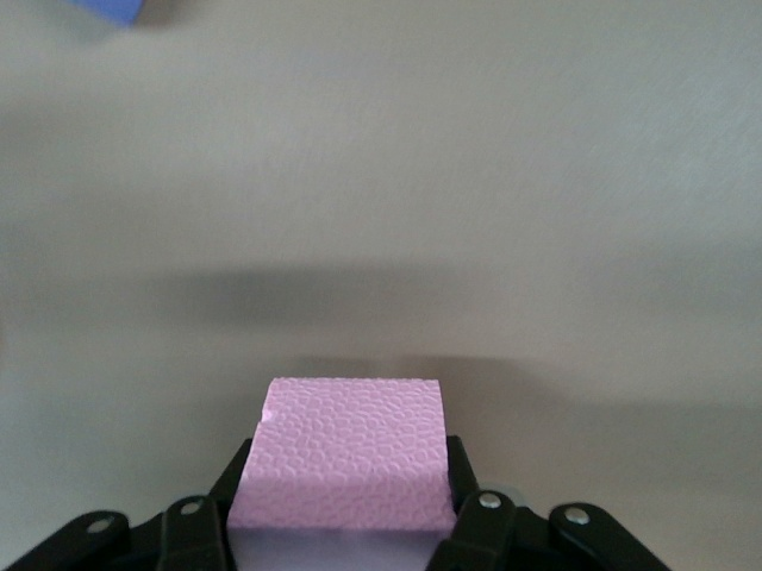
Does the pink block at <348, 455> fit in 1 in of space side to side? no
distance camera the pink block at <348, 455>
Report lengths in inches. Use a full sentence. Seen from the camera, the pink block at <348, 455> lies at a depth of 5.0 in.
